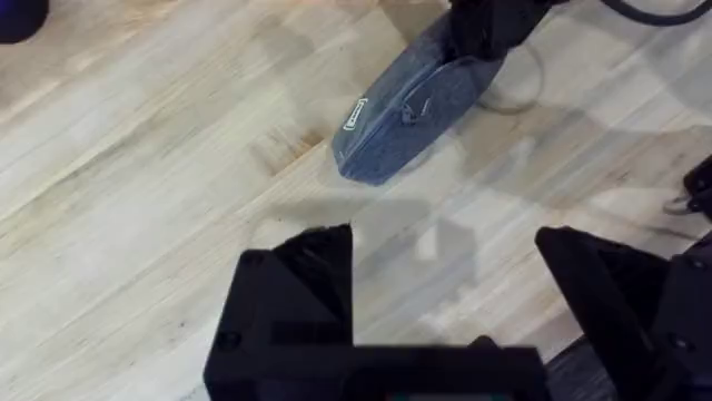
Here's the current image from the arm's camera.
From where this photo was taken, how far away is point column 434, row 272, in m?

Roughly 0.467 metres from the viewpoint.

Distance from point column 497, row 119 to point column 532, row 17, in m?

It comes to 0.141 metres.

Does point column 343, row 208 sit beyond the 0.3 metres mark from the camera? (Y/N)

Y

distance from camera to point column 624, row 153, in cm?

It's roughly 48.4 centimetres from the lens.

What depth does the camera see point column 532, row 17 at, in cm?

It's roughly 35.4 centimetres from the lens.

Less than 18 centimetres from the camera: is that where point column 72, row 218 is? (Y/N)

N

